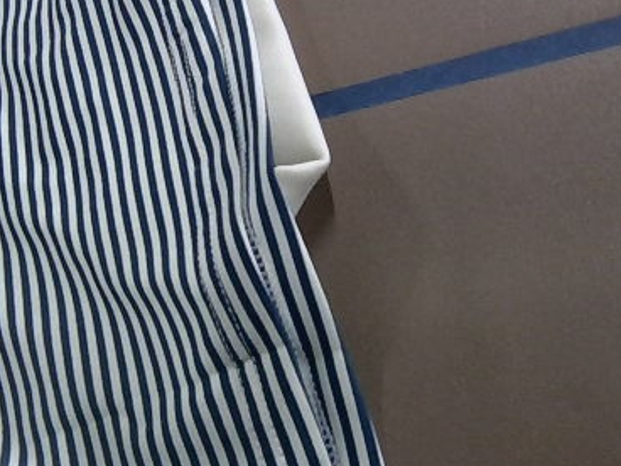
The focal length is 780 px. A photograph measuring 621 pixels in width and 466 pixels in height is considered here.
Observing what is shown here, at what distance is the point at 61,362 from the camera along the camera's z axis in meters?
0.265

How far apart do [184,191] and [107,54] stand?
76 mm

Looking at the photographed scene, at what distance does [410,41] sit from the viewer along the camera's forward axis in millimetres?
273

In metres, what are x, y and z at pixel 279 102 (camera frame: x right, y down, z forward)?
(-0.011, -0.045, 0.267)

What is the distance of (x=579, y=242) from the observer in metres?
0.234

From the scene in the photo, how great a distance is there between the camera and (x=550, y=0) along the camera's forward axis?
0.854 ft

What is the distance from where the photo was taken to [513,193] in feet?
0.804

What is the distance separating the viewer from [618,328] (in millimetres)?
224

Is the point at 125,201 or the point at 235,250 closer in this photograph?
the point at 235,250

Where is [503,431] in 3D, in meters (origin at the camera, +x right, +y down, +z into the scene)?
(0.054, 0.056, 0.225)

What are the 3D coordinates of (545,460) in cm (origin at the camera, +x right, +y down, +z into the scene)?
(6.4, 6.2, 21.9)

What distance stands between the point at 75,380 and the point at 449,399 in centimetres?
12.4

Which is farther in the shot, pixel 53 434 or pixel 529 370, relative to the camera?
pixel 53 434

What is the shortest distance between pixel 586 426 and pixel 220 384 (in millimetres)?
106

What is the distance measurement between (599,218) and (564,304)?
0.028m

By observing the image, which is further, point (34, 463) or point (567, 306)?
point (34, 463)

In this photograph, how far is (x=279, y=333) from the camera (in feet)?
0.781

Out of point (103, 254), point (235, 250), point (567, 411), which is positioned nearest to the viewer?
point (567, 411)

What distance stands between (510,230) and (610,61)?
6.1 cm

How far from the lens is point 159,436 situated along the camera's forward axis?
0.247 m

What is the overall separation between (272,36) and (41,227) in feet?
0.363

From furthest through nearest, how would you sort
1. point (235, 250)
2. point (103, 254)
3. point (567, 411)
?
point (103, 254) → point (235, 250) → point (567, 411)

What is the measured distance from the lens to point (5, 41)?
325 mm
